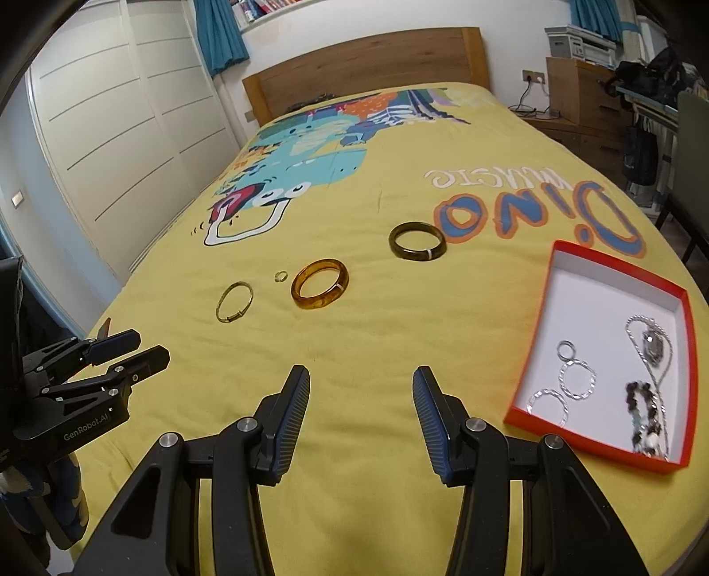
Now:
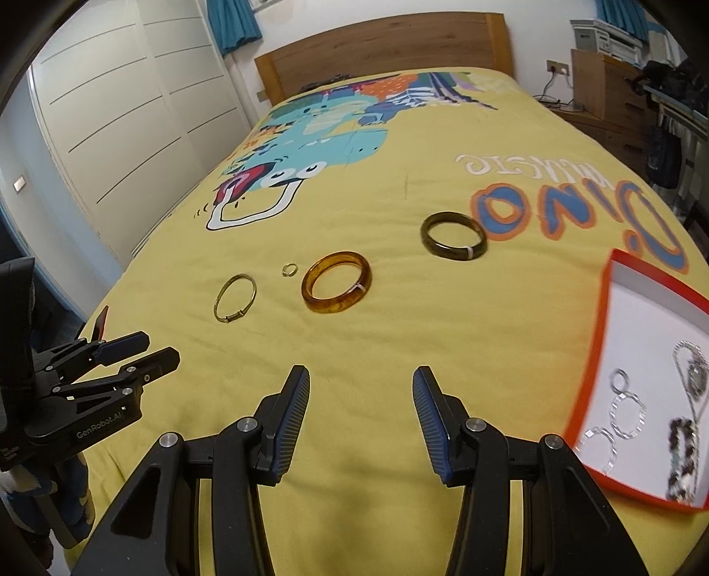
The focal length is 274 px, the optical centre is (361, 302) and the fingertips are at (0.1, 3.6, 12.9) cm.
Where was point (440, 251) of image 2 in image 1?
[405, 255]
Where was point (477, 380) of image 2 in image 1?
[434, 352]
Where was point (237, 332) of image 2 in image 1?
[238, 329]
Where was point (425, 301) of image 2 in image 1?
[391, 294]
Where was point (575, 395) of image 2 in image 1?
[523, 363]
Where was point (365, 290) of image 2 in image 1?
[343, 288]
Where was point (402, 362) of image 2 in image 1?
[372, 341]
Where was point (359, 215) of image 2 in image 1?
[339, 228]
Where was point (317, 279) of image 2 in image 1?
[304, 283]
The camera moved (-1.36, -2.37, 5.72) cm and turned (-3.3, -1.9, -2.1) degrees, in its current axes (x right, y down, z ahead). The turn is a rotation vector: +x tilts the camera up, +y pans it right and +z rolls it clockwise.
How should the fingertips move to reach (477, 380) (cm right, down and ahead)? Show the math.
In image 1: (434, 352)
Lens distortion: too large to triangulate
Estimated depth ~ 18.6 cm
Right of the camera ~ 8.7 cm
Down from the camera ~ 5.8 cm
From the fingertips = (right, down, depth) - fingertips = (8.7, 5.8, 18.6) - (0.1, 3.6, 12.9) = (8.6, 2.2, 5.7) cm
Between the fingers? no
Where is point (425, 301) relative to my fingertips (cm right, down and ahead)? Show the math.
In image 1: (391, 294)
Lens distortion: small
Without the rotation = (391, 294) rotated by (3.3, 1.9, 2.1) degrees = (401, 279)
Shift in x = 401 - 425 = -24 px
Pixels from centre = 401 - 361 = 40 px
Depth = (focal length * move right - pixels from centre * move ahead) / shift = (274 * (-1.36) - 40 * 5.72) / (-24) = (-372.64 - 228.8) / (-24) = -601.44 / (-24) = 25.1 cm
Right of the camera = (x - centre x) * depth / focal length = (425 - 361) * 25.1 / 274 = 5.9 cm
Down from the camera = (y - centre y) * depth / focal length = (301 - 302) * 25.1 / 274 = -0.1 cm
From the fingertips = (right, down, depth) - fingertips = (5.9, -0.1, 25.1) - (0.1, 3.6, 12.9) = (5.8, -3.7, 12.2) cm
Between the fingers? no
